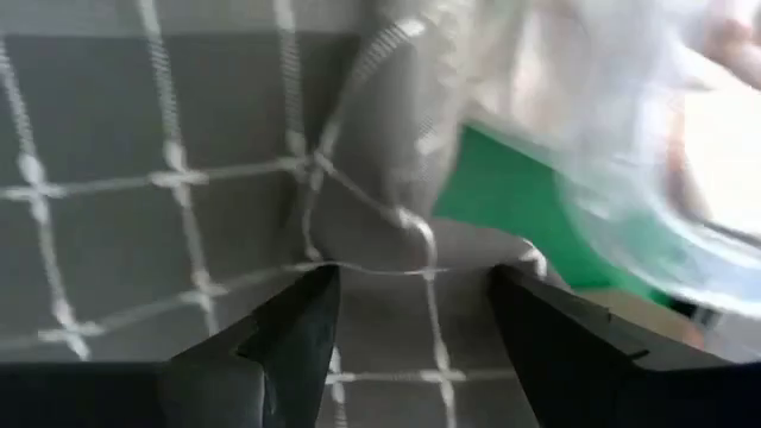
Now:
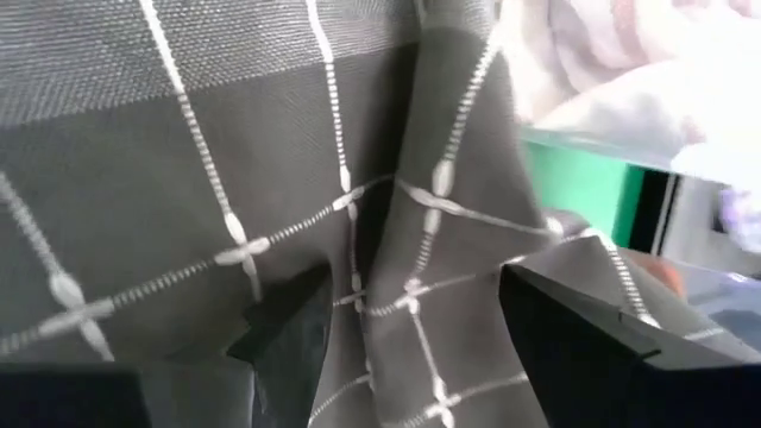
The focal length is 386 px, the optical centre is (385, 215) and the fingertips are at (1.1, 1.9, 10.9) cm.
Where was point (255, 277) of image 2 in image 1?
[188, 209]
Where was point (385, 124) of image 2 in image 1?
[322, 93]
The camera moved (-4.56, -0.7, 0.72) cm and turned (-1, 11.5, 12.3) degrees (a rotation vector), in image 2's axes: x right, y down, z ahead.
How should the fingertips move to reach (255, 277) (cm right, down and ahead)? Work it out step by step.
Same point in image 1: (188, 209)
Lens distortion: small
Without the rotation = (188, 209) rotated by (1, -11.5, -12.3) degrees = (81, 258)
Shift in x = 81 - 255 = -174 px
Pixels from centre = 81 - 385 = -304 px
Depth = (focal length · move right - pixels from centre · move ahead) / shift = (386 · (-4.56) - (-304) · 0.72) / (-174) = (-1760.16 - (-218.88)) / (-174) = -1541.28 / (-174) = 8.9 cm
Right of the camera = (x - centre x) · depth / focal length = (255 - 385) · 8.9 / 386 = -3.0 cm
Down from the camera = (y - centre y) · depth / focal length = (277 - 215) · 8.9 / 386 = 1.4 cm
Offset = (right, down, depth) - fingertips = (-3.0, 1.4, 8.9) - (1.1, 1.9, 10.9) = (-4.1, -0.5, -2.0) cm
Is that point where the fingertips would close? maybe
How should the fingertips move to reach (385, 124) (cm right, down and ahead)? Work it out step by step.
Same point in image 1: (322, 93)
Lens distortion: small
Without the rotation = (322, 93) rotated by (1, -11.5, -12.3) degrees = (211, 104)
Shift in x = 211 - 385 = -174 px
Pixels from centre = 211 - 385 = -174 px
Depth = (focal length · move right - pixels from centre · move ahead) / shift = (386 · (-4.56) - (-174) · 0.72) / (-174) = (-1760.16 - (-125.28)) / (-174) = -1634.88 / (-174) = 9.4 cm
Right of the camera = (x - centre x) · depth / focal length = (385 - 385) · 9.4 / 386 = 0.0 cm
Down from the camera = (y - centre y) · depth / focal length = (124 - 215) · 9.4 / 386 = -2.2 cm
Offset = (right, down, depth) - fingertips = (0.0, -2.2, 9.4) - (1.1, 1.9, 10.9) = (-1.1, -4.1, -1.5) cm
Is that point where the fingertips would close? no
